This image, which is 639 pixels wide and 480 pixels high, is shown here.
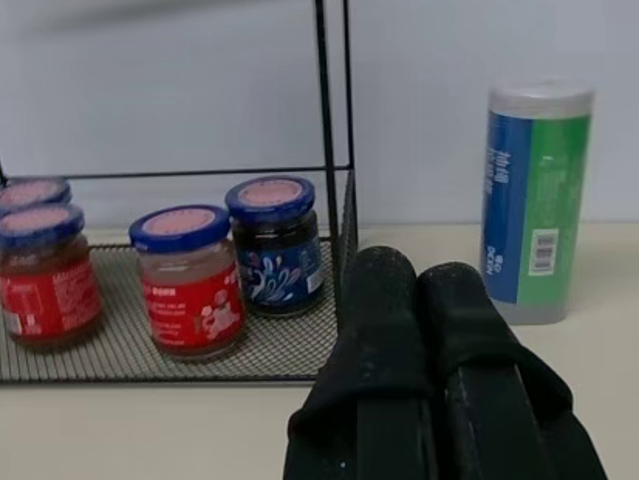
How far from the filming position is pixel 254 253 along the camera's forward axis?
376 mm

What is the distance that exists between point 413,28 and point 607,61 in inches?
5.99

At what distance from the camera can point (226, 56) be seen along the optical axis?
0.493 metres

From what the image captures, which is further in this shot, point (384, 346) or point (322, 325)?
point (322, 325)

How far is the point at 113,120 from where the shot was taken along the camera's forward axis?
52.5 centimetres

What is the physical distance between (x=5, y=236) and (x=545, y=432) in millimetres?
351

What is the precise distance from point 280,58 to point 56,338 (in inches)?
10.51

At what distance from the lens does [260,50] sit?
0.487 metres

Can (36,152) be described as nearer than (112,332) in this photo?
No

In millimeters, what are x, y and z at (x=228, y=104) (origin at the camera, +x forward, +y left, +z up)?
(508, 75, 112)

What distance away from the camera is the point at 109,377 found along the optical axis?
13.55 inches

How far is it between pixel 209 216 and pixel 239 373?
3.63 inches

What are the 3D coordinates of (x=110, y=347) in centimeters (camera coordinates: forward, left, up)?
(37.9, 12.8, -6.6)

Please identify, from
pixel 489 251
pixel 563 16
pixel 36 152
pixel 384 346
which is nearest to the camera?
pixel 384 346

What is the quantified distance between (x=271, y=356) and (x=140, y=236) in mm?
102

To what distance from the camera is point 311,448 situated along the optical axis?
6.7cm

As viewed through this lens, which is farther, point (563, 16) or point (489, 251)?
point (563, 16)

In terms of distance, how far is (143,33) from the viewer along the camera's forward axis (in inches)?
19.48

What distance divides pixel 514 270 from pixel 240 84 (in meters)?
0.270

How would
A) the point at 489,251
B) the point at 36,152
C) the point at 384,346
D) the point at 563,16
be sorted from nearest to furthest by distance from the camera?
the point at 384,346, the point at 489,251, the point at 563,16, the point at 36,152

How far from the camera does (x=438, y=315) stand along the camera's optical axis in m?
0.083

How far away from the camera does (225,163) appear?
1.730 ft

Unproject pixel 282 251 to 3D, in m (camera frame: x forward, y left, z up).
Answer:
(0.376, 0.022, -0.007)
